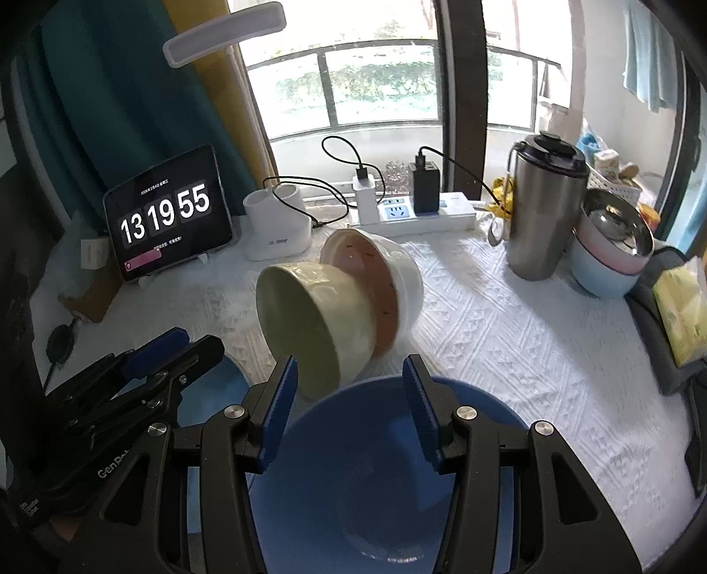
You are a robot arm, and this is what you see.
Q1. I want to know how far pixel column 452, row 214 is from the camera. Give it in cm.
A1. 34.9 cm

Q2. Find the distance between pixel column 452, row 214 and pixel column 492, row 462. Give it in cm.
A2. 34.8 cm

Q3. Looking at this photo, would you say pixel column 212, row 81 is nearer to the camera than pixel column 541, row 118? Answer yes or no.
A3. yes

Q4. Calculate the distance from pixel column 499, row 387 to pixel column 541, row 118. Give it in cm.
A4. 211.7 cm

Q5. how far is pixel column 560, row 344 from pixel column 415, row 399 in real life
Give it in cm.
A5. 23.4 cm

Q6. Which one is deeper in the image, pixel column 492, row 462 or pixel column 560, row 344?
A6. pixel column 560, row 344

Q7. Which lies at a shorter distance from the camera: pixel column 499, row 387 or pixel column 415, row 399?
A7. pixel column 415, row 399

